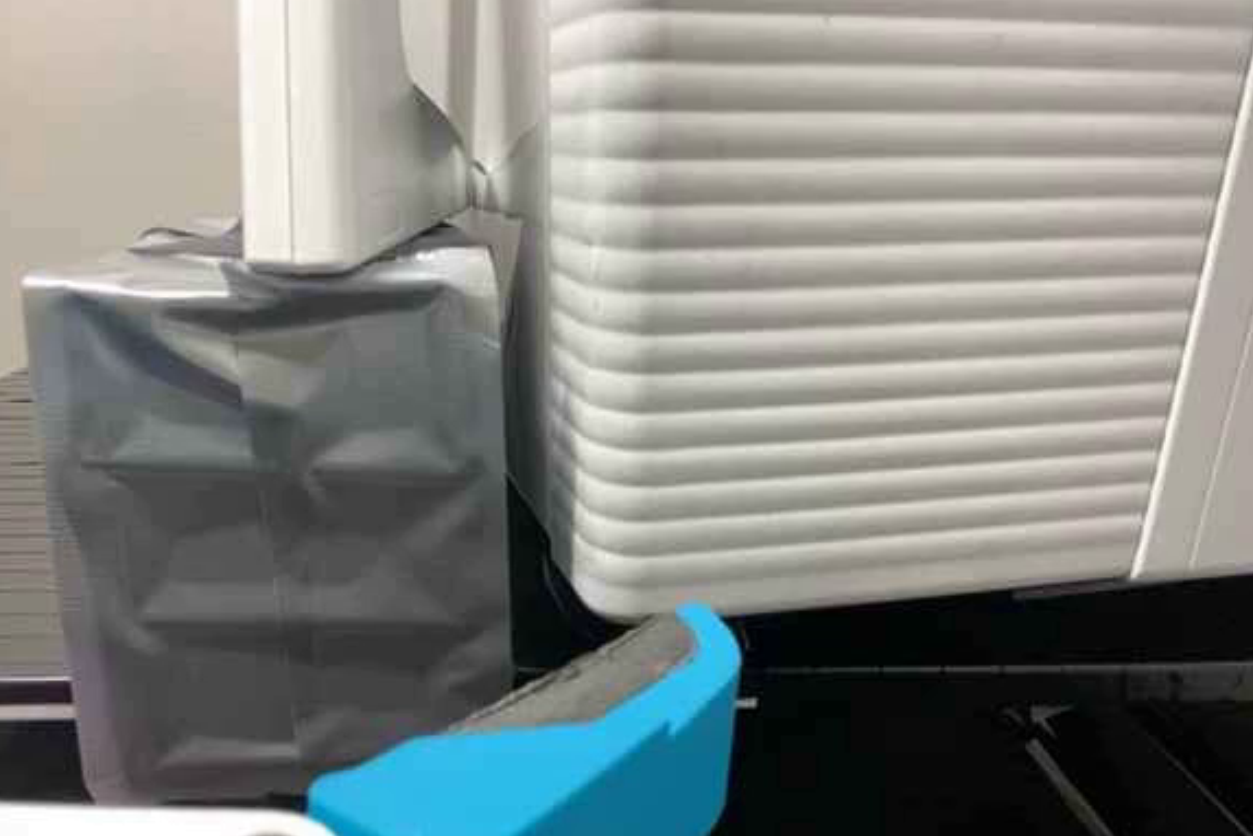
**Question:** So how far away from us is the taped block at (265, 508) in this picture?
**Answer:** 20.0 centimeters

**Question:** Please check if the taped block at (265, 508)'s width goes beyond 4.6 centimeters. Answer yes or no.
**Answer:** yes

